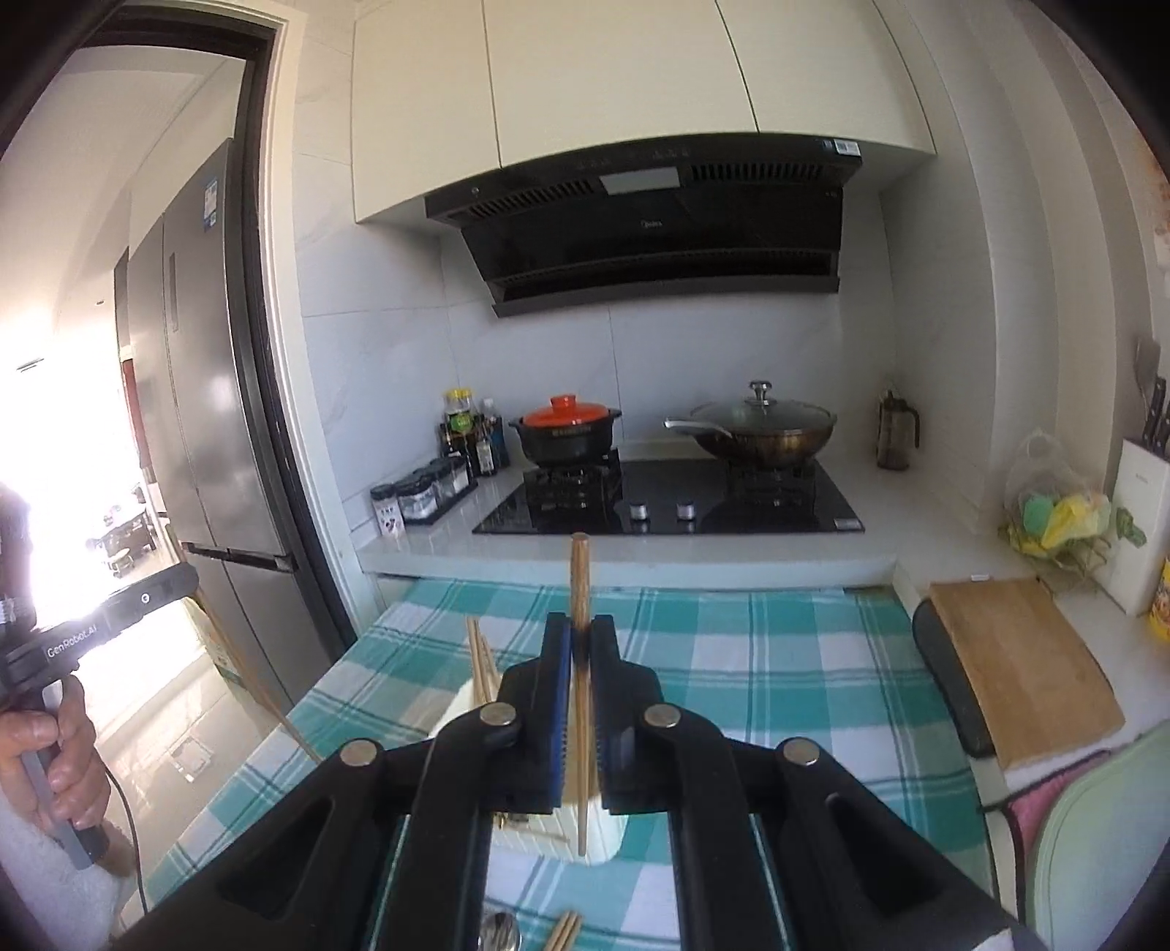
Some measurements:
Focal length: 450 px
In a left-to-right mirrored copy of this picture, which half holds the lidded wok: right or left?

left

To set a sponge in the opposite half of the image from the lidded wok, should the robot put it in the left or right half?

left

